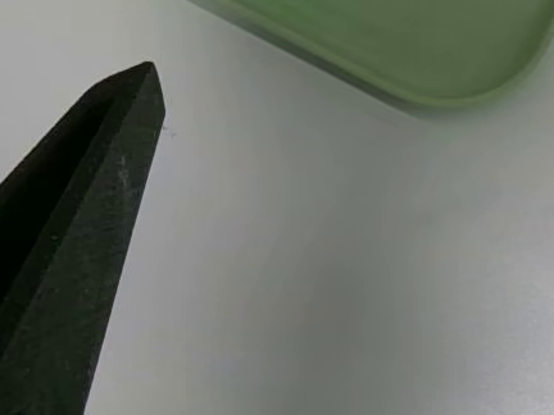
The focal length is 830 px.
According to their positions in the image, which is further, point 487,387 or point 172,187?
point 172,187

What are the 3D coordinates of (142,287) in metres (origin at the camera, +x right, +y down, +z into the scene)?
(-0.043, 0.026, 0.291)

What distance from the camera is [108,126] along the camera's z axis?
105 millimetres

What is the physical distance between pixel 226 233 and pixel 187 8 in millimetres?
78

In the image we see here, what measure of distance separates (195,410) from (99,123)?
0.647 feet

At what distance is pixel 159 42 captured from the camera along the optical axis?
0.289m

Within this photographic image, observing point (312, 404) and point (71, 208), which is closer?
point (71, 208)

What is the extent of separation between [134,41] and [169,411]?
12.5 cm

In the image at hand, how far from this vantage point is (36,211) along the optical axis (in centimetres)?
9.3

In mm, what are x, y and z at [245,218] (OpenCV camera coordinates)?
(-9, 3, 284)

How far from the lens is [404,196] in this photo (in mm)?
273

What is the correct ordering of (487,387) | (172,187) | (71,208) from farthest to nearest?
(172,187), (487,387), (71,208)

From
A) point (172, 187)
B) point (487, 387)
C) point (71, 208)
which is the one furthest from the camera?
point (172, 187)

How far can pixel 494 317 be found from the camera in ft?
0.878

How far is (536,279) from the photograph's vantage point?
0.264 metres

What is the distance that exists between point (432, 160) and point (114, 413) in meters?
0.135

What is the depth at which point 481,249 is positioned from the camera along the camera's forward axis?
26.8 centimetres

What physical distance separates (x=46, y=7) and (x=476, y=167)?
15.8 cm

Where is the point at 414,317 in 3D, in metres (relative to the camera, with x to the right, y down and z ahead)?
(0.046, 0.036, 0.273)

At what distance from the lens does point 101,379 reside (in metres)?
0.295

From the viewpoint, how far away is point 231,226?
0.935ft

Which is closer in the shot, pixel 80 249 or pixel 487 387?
pixel 80 249

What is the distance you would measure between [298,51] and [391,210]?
0.203 ft
